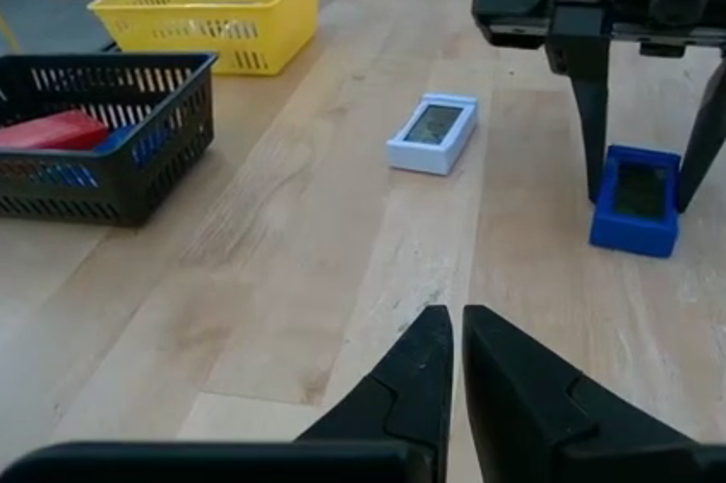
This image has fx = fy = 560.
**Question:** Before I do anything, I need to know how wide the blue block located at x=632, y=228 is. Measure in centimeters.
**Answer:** 3.2 centimeters

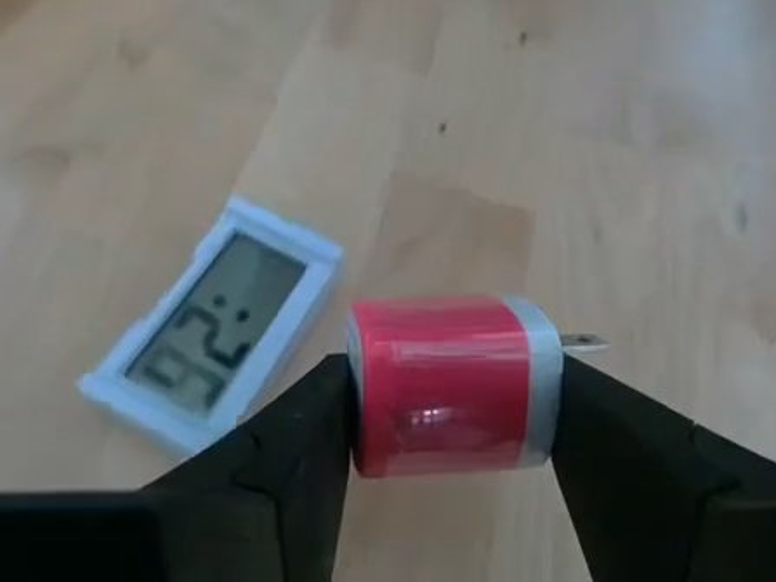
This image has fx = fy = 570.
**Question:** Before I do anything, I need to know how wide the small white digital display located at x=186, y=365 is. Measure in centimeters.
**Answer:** 2.1 centimeters

